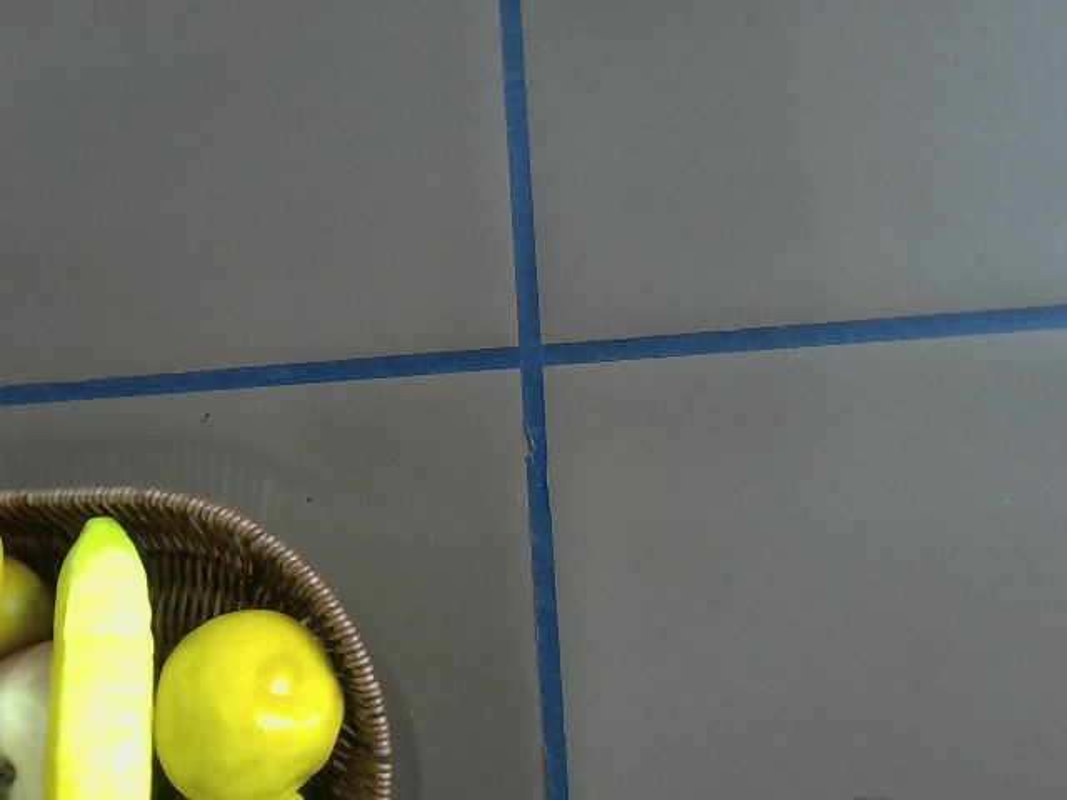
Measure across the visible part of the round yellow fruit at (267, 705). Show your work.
Physical size ≈ 7.0 cm
Edges: (155, 705), (344, 705)
Size in the image = 344 − 155 = 189 px
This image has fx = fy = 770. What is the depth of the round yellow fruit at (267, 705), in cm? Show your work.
Distance from the camera = focal length × physical size ÷ size in the image = 770 × 7.0 ÷ 189 = 28.5 cm
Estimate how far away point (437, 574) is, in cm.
35.4
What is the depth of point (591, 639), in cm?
34.7
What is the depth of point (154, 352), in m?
0.371
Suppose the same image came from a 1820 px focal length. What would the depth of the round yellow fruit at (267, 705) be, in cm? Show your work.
Distance from the camera = focal length × physical size ÷ size in the image = 1820 × 7.0 ÷ 189 = 67.4 cm
